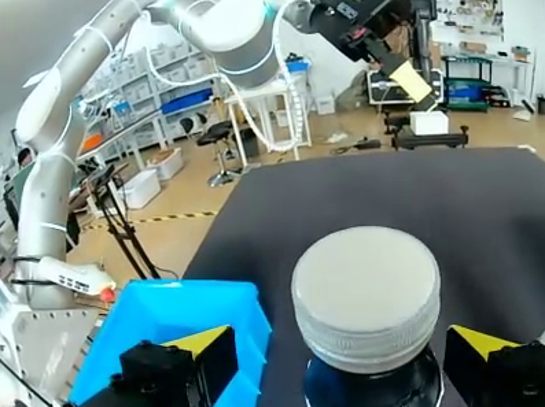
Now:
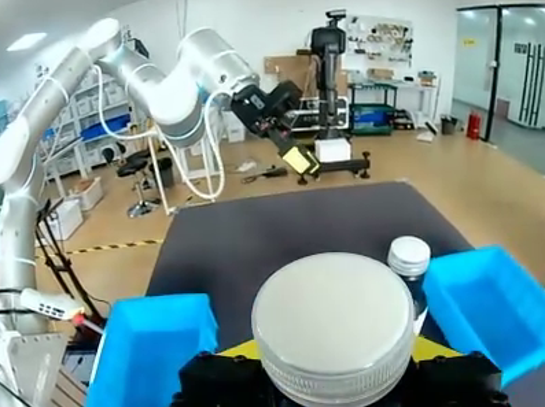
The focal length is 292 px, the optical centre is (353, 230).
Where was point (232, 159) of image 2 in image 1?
[322, 130]
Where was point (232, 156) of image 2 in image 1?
[322, 128]
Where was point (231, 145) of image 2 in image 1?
[320, 117]
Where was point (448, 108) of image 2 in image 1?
[543, 88]
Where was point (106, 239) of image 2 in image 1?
[182, 207]
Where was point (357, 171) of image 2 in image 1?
[455, 146]
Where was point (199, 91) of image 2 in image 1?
[266, 11]
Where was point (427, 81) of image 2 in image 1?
[521, 57]
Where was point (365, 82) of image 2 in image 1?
[459, 55]
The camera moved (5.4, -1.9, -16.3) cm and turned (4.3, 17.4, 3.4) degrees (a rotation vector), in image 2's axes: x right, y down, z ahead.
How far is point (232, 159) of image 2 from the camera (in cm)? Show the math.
In image 1: (322, 130)
Lens distortion: too large to triangulate
Depth by eye ~ 310.4 cm
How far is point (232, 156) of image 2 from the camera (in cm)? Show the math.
In image 1: (322, 128)
Lens distortion: too large to triangulate
Depth by eye ~ 316.1 cm
